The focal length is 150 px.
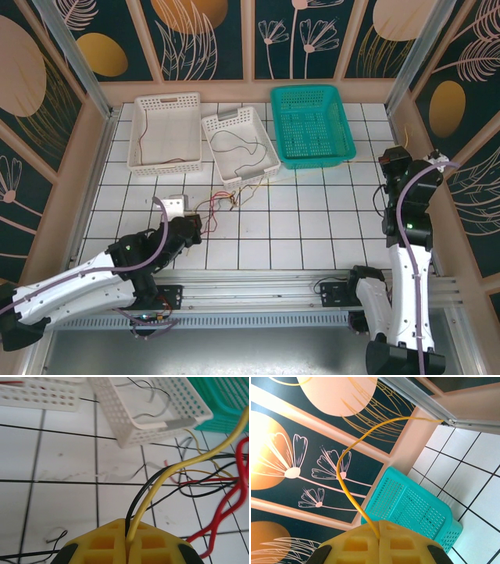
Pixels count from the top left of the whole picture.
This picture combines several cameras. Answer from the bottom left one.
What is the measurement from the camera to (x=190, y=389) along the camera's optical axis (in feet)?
1.162

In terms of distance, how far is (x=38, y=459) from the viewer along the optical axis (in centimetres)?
25.2

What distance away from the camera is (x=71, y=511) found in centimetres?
23.4

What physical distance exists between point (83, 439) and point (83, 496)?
113 mm

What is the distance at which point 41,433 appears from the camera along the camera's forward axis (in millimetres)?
274

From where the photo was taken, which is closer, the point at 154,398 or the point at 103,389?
the point at 103,389

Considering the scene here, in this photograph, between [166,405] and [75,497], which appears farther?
[166,405]

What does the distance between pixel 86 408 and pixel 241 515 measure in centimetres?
41.7

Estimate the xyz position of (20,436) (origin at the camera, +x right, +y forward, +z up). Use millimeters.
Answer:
(-176, 259, 60)

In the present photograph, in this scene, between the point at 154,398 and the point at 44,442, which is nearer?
the point at 44,442

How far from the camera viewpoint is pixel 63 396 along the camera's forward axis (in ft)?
0.902

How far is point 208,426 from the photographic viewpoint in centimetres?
39.9

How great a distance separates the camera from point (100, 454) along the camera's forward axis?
294 millimetres

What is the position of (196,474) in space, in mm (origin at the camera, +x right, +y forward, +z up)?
(168, 354, -7)

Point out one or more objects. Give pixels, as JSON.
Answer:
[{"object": "blurred red cable", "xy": [241, 471]}]

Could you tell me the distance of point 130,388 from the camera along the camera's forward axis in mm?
407

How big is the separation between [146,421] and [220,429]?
22.5 cm

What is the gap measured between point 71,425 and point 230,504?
0.384 m
